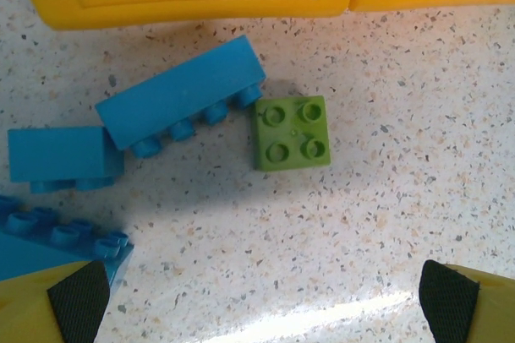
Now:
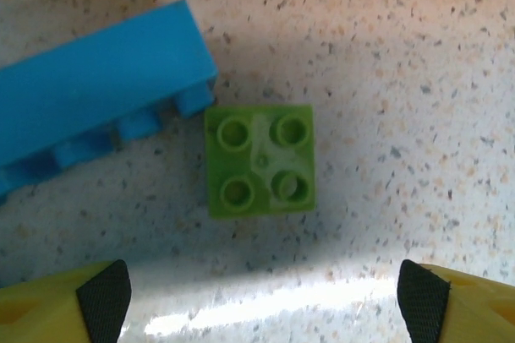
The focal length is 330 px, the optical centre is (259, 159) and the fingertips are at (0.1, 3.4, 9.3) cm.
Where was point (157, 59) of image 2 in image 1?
[231, 70]
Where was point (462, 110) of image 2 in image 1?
[430, 96]
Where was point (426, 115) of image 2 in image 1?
[404, 101]
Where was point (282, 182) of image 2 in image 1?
[308, 145]
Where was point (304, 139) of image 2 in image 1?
[320, 117]
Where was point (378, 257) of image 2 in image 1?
[378, 205]
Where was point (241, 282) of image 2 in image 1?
[281, 226]
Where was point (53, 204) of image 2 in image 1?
[154, 173]
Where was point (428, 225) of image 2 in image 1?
[413, 181]
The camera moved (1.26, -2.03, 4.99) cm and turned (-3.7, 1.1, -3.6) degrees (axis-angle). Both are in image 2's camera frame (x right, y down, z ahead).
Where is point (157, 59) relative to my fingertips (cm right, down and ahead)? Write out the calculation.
In image 1: (231, 70)
Lens distortion: small
Without the rotation = (231, 70) rotated by (3.7, -1.1, 3.6) degrees = (230, 45)
Disparity in x = 230 - 157 = 73 px
Pixels from centre = 230 - 259 = -29 px
Depth = (focal length × move right - pixels from centre × move ahead) / disparity = (330 × 1.26 - (-29) × 4.99) / 73 = (415.8 - (-144.71)) / 73 = 560.51 / 73 = 7.7 cm
Right of the camera = (x - centre x) × depth / focal length = (157 - 259) × 7.7 / 330 = -2.4 cm
Down from the camera = (y - centre y) × depth / focal length = (59 - 159) × 7.7 / 330 = -2.3 cm
Offset = (right, down, depth) - fingertips = (-2.4, -2.3, 7.7) - (0.1, 3.4, 9.3) = (-2.5, -5.7, -1.6) cm
Between the fingers? no
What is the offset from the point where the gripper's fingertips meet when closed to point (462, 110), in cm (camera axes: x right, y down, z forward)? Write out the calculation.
In image 1: (430, 96)
Lens distortion: small
Without the rotation = (430, 96) rotated by (3.7, -1.1, 3.6) degrees = (429, 85)
Disparity in x = 429 - 462 = -33 px
Pixels from centre = 429 - 259 = 170 px
Depth = (focal length × move right - pixels from centre × move ahead) / disparity = (330 × 1.26 - 170 × 4.99) / (-33) = (415.8 - 848.3) / (-33) = -432.5 / (-33) = 13.1 cm
Right of the camera ≈ 8.2 cm
Down from the camera ≈ -2.0 cm
Offset = (right, down, depth) - fingertips = (8.2, -2.0, 13.1) - (0.1, 3.4, 9.3) = (8.1, -5.4, 3.8) cm
Between the fingers? no
